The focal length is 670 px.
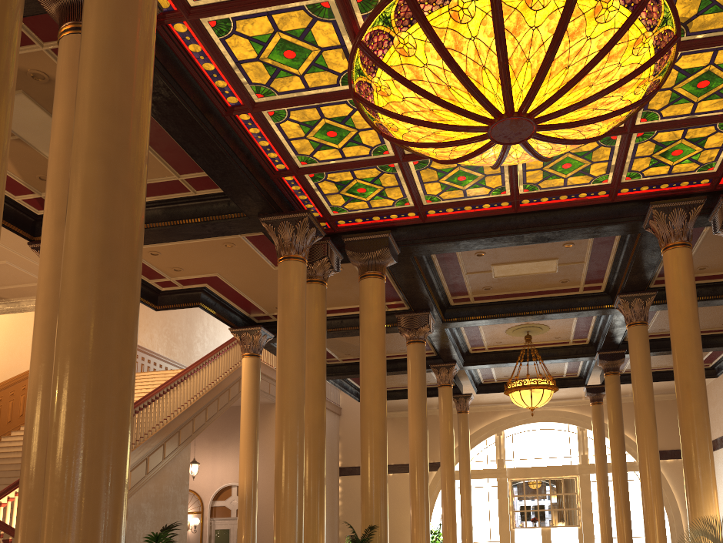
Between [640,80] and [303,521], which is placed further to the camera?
[303,521]

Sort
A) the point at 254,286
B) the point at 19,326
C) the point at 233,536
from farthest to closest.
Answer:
the point at 233,536 > the point at 19,326 > the point at 254,286

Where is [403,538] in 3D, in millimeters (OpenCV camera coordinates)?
(1593, 9626, 23085)

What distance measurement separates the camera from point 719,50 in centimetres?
625

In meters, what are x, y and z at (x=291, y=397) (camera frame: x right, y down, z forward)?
(-0.81, 1.48, 7.90)

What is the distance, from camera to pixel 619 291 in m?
11.4

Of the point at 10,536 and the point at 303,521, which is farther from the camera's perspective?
the point at 10,536

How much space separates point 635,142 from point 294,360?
4.60 metres

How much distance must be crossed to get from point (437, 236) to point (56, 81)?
18.1ft

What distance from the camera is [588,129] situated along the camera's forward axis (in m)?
6.61

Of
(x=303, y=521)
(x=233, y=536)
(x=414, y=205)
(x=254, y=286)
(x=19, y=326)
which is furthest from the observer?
(x=233, y=536)

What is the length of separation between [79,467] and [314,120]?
506 cm

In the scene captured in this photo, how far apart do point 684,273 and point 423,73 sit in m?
4.32

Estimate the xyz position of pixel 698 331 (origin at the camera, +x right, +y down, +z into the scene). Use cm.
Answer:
(407, 69, 778)

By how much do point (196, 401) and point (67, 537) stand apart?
40.2 feet

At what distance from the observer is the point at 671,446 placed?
21881 millimetres

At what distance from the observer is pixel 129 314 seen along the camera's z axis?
3.31 meters

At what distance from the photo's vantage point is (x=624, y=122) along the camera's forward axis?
7084mm

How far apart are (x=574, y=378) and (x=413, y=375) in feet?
29.3

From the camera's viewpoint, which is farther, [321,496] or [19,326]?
[19,326]

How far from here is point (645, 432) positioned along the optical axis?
10569 millimetres

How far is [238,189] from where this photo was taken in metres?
8.10

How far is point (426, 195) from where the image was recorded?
879cm
